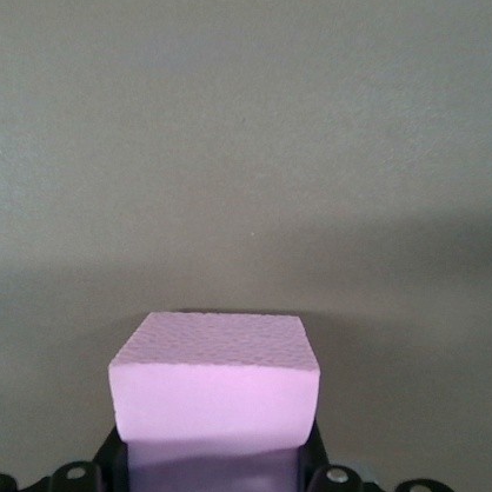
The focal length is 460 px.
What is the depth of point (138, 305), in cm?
19.4
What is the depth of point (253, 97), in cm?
18.5
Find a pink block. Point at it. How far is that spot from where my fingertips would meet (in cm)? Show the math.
Where the fingertips would meet: at (218, 448), depth ~ 16.4 cm
Pink block: at (213, 391), depth ~ 12.3 cm
Forward = object depth - fingertip depth = 12.3 - 16.4 = -4.1 cm
Right of the fingertips ~ 0.1 cm
Down from the fingertips ~ -3.1 cm
Straight-line distance = sqrt(forward**2 + right**2 + down**2) = sqrt((-4.1)**2 + 0.1**2 + (-3.1)**2) = 5.1 cm
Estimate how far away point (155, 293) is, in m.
0.194
